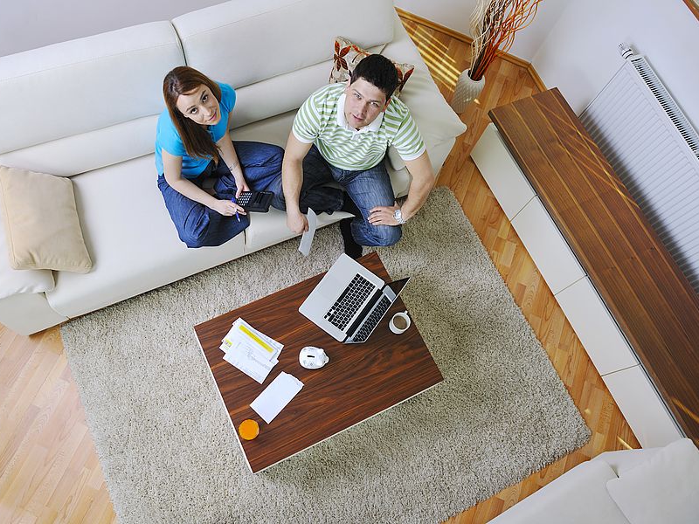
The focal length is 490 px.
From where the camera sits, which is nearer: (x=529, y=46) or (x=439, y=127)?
(x=439, y=127)

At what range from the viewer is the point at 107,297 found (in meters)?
2.08

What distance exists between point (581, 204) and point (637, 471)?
1.13 m

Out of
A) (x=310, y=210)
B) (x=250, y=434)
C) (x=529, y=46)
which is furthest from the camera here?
(x=529, y=46)

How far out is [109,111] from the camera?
1935 mm

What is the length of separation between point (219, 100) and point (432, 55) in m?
1.69

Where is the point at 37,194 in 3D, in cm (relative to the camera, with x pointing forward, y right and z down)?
(188, -120, -26)

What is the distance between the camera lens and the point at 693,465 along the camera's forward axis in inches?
68.4

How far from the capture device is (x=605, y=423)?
7.45 feet

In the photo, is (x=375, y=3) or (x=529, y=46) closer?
(x=375, y=3)

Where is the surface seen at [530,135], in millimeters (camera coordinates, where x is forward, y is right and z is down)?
(2330, 876, -610)

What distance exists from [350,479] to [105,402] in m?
1.12

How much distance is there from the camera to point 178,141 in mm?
1758

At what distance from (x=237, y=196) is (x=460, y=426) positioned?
1.42m

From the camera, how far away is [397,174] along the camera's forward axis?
2.23 m

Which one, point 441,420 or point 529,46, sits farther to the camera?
point 529,46

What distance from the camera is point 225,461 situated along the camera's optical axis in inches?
82.0

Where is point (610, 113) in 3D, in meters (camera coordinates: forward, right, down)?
(2.35, 1.27, -0.72)

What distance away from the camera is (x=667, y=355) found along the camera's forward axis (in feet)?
6.56

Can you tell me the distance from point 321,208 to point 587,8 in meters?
1.70

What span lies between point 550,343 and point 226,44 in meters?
2.00

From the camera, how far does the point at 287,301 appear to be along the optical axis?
6.42ft

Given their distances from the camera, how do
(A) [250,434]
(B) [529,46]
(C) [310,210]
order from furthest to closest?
1. (B) [529,46]
2. (C) [310,210]
3. (A) [250,434]
